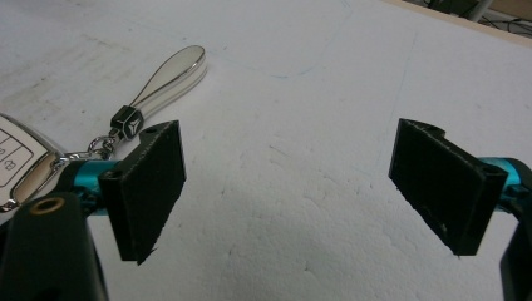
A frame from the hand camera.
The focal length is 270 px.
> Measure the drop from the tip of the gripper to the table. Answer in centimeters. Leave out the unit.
4.3
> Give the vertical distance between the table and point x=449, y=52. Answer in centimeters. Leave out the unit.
0.0
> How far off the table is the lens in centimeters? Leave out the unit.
13.6
